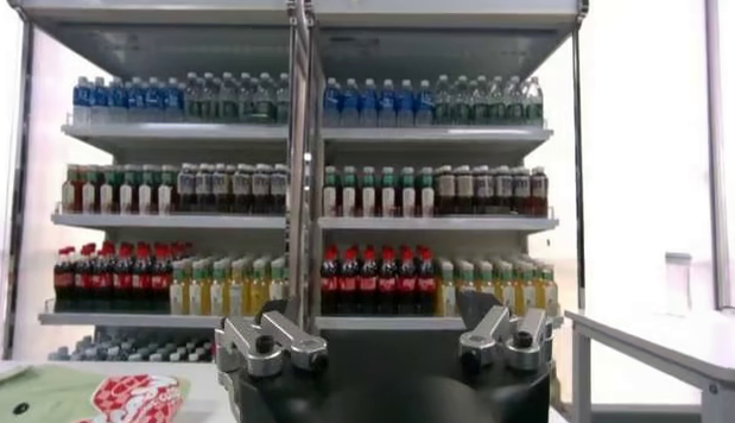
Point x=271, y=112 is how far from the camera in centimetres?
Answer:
152 cm
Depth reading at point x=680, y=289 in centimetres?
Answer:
115 cm
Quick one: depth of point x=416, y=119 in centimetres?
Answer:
153 cm
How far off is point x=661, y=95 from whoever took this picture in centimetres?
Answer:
199 cm
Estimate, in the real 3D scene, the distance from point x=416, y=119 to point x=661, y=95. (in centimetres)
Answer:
141 cm
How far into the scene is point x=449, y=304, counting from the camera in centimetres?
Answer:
140 cm
